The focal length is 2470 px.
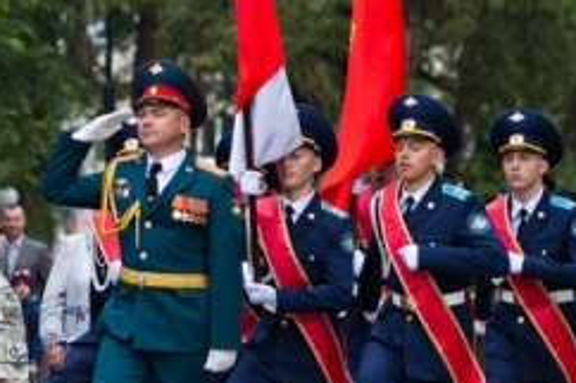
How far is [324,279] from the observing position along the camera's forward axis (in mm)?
10942

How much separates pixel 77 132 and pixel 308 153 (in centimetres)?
120

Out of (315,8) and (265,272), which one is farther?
(315,8)

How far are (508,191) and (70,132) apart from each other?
218 centimetres

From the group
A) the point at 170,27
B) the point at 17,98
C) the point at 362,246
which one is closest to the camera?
the point at 362,246

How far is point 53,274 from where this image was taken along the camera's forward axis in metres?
13.8

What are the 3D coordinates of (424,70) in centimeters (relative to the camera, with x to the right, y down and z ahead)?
(178, -158, 3222)

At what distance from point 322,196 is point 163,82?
4.37ft

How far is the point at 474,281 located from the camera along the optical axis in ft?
40.0

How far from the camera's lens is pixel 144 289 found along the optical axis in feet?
34.3

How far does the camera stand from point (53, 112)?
30230 millimetres

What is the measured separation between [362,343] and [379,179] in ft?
6.35

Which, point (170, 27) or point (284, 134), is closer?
point (284, 134)

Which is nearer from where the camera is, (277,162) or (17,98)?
(277,162)

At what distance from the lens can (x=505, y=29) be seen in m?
27.8

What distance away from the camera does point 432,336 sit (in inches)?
419

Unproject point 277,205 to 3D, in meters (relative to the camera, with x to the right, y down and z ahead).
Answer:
(-0.05, 0.06, 11.07)

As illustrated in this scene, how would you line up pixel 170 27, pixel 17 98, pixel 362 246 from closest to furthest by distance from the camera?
pixel 362 246 < pixel 170 27 < pixel 17 98

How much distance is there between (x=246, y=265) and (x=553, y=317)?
1402 millimetres

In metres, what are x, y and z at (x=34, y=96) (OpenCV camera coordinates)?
(-3.08, -1.16, 29.92)

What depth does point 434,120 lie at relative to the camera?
35.5 feet

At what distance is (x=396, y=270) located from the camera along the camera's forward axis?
35.3ft

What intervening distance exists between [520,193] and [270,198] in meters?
1.19
